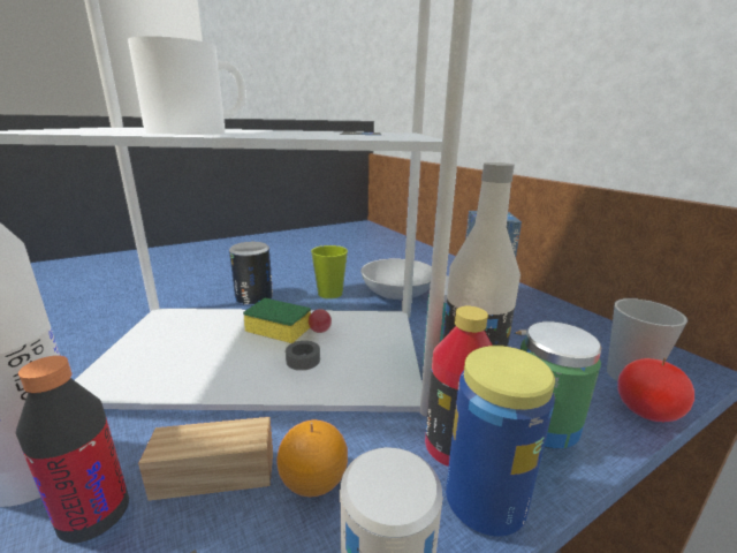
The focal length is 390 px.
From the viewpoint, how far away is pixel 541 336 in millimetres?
429

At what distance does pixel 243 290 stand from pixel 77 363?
0.274 meters

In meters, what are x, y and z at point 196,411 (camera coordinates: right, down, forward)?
(-0.213, 0.168, 0.486)

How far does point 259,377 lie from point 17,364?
0.854ft

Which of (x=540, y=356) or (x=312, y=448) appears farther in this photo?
(x=540, y=356)

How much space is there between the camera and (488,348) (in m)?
0.347

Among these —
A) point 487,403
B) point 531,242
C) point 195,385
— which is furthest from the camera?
point 531,242

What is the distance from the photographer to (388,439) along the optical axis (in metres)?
0.450

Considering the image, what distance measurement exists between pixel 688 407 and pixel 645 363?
60 millimetres

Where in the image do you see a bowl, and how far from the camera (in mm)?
[395, 277], 878 mm

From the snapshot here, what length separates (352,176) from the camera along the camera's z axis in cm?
133.8

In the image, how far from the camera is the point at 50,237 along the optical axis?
96.2 centimetres

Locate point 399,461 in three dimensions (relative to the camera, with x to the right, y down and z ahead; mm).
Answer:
(21, 127, 270)

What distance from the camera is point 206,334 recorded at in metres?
0.641

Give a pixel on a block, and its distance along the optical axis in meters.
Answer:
[207, 457], 0.364 meters

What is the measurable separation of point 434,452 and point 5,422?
1.309 ft

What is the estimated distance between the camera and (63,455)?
30.4cm

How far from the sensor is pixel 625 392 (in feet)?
1.584

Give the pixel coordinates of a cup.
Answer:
(329, 270)

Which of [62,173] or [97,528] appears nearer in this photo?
[97,528]
